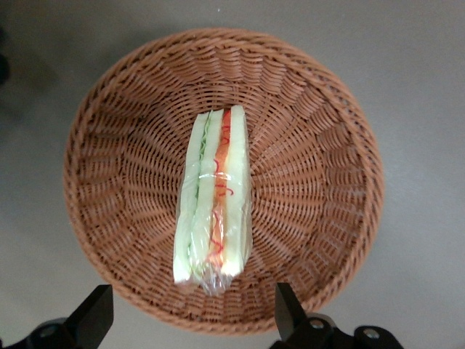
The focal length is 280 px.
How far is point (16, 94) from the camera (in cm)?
30.3
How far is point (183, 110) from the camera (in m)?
0.280
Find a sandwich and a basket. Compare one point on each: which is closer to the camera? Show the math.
Sandwich: pixel (213, 200), depth ≈ 21.3 cm
Basket: pixel (327, 139), depth ≈ 26.3 cm
Depths: 21.3 < 26.3
Closer: sandwich
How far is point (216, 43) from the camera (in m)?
0.223
